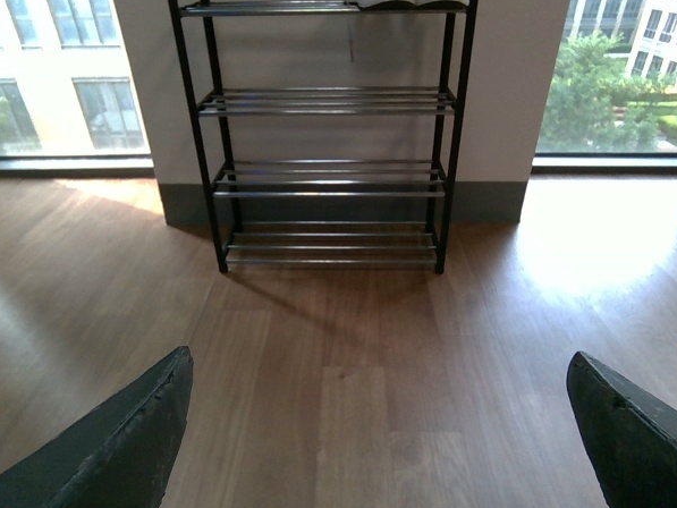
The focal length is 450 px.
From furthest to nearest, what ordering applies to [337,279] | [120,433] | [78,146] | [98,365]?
[78,146] > [337,279] > [98,365] > [120,433]

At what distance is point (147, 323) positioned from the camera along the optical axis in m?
0.880

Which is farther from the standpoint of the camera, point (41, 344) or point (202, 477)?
point (41, 344)

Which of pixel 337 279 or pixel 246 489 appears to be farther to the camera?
pixel 337 279

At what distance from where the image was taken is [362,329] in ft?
2.821

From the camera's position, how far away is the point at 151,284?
0.997m

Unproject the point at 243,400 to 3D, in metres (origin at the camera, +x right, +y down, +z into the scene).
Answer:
(-0.153, 0.236, 0.722)

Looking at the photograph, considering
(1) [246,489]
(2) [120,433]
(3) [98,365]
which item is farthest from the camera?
(3) [98,365]

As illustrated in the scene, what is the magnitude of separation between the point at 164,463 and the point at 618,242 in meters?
1.284

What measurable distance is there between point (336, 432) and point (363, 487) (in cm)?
9.4

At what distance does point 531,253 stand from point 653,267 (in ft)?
0.885

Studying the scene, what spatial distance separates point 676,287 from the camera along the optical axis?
0.957m

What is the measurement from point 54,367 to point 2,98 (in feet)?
3.777

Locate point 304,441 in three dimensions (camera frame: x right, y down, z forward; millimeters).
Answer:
(-50, 277, 660)

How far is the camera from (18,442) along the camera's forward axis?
2.175 feet

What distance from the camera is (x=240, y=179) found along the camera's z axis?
3.901 feet

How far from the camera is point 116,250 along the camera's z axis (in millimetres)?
1128

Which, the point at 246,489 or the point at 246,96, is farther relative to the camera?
the point at 246,96

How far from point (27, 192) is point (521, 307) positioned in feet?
4.896

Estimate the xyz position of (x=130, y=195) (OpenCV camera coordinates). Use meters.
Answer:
(-0.644, -0.181, 1.406)

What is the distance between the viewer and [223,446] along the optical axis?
0.656m

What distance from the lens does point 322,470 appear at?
24.50 inches

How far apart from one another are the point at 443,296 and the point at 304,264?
327 mm
